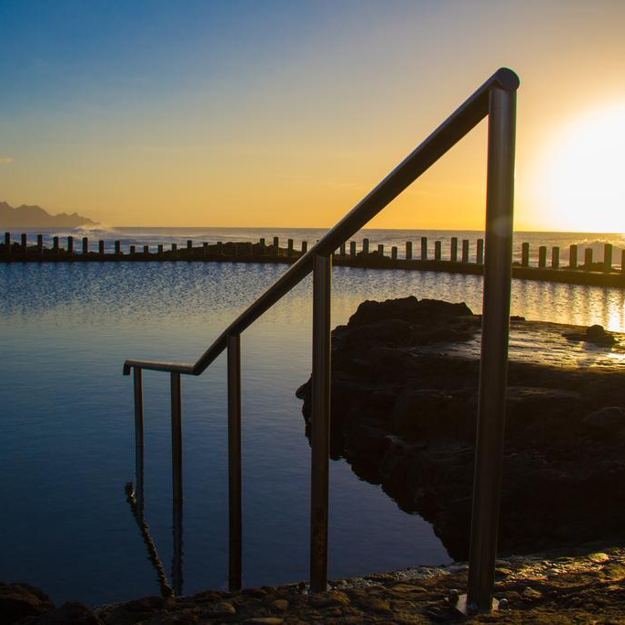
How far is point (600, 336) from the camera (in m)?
8.766
